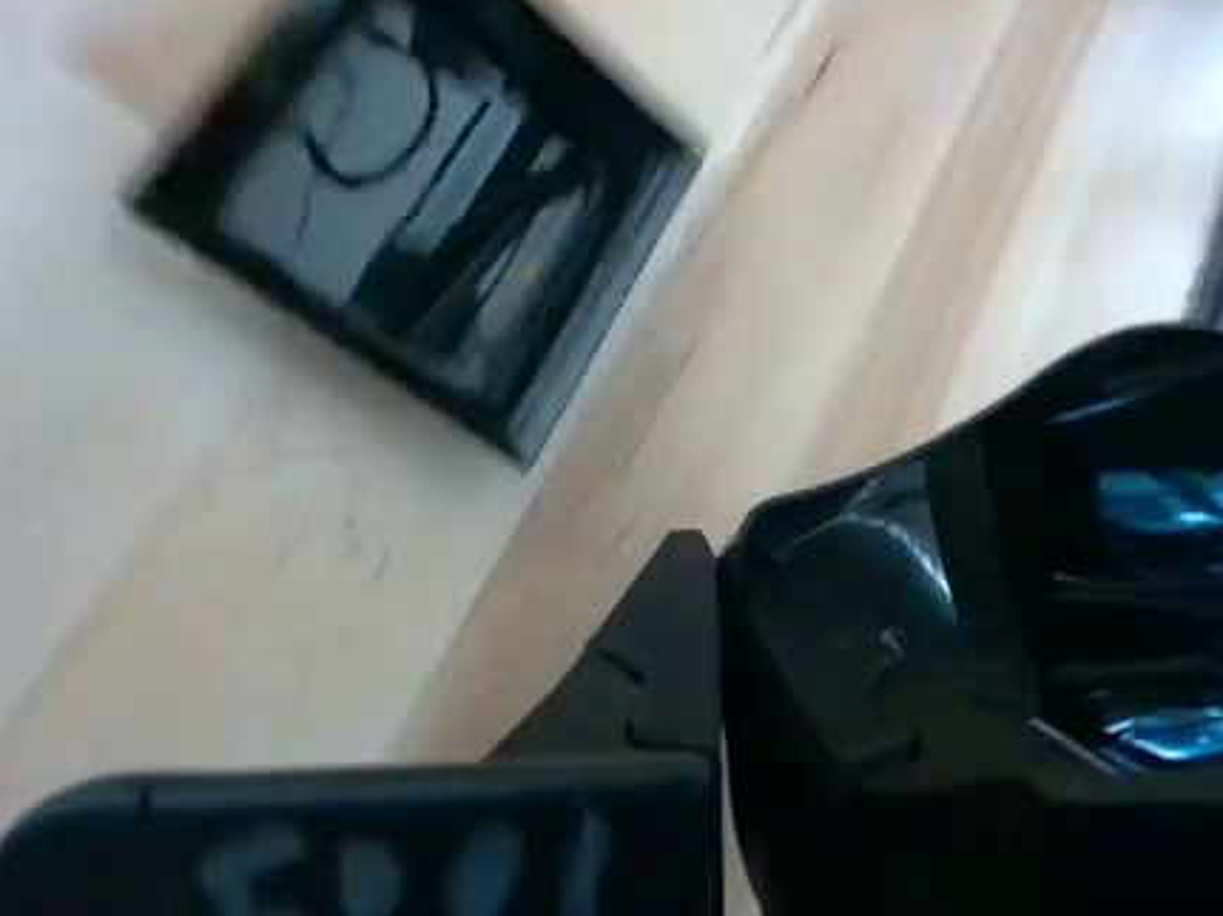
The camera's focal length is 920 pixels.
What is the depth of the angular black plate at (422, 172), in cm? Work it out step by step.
True size ≈ 6.2 cm
Edges: (260, 47), (628, 285)
Apparent size = √((628 − 260)² + (285 − 47)²) = 438 px
Distance from the camera = focal length × true size ÷ apparent size = 920 × 6.2 ÷ 438 = 13.0 cm
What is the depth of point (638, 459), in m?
0.161
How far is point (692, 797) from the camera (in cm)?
3.5
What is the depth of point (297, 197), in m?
0.123
